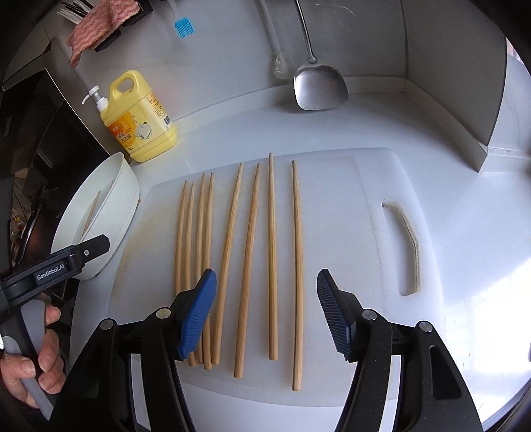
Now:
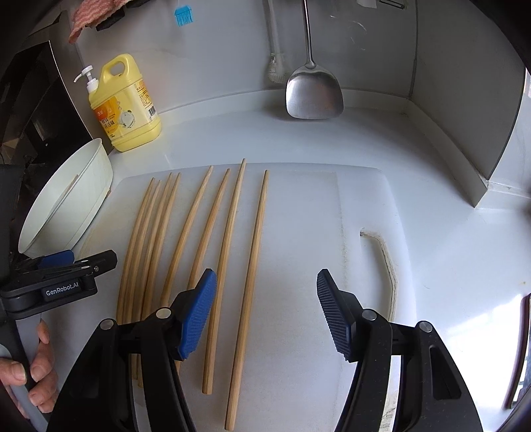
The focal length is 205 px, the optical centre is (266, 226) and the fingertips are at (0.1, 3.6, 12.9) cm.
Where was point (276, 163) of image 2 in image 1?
[299, 154]
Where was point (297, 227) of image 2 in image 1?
[329, 206]
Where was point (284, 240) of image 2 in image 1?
[321, 218]
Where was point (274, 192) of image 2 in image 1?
[304, 179]
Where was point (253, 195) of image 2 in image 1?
[286, 183]
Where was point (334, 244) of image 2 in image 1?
[362, 216]
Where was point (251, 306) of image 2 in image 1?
[303, 282]
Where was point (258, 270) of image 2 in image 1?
[303, 248]
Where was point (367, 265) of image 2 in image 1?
[392, 229]
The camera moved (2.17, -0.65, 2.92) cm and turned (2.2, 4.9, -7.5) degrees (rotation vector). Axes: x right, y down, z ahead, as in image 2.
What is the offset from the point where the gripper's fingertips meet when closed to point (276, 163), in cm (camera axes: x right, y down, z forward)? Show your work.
Same point in image 1: (299, 154)
Lens distortion: too large to triangulate
Estimated depth ≈ 23.1 cm
Right of the camera ≈ 1.1 cm
Down from the camera ≈ -7.3 cm
Offset = (right, down, depth) − fingertips = (1.1, -7.3, 23.1) − (0.1, 3.6, 12.9) = (1.0, -10.9, 10.2) cm
Between the fingers? no
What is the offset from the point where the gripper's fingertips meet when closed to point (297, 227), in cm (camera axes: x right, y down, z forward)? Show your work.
Same point in image 1: (329, 206)
Lens distortion: too large to triangulate
Estimated depth ≈ 17.7 cm
Right of the camera = (x − centre x) × depth / focal length = (297 − 266) × 17.7 / 205 = 2.7 cm
Down from the camera = (y − centre y) × depth / focal length = (227 − 226) × 17.7 / 205 = 0.1 cm
Offset = (right, down, depth) − fingertips = (2.7, 0.1, 17.7) − (0.1, 3.6, 12.9) = (2.6, -3.5, 4.8) cm
Between the fingers? no
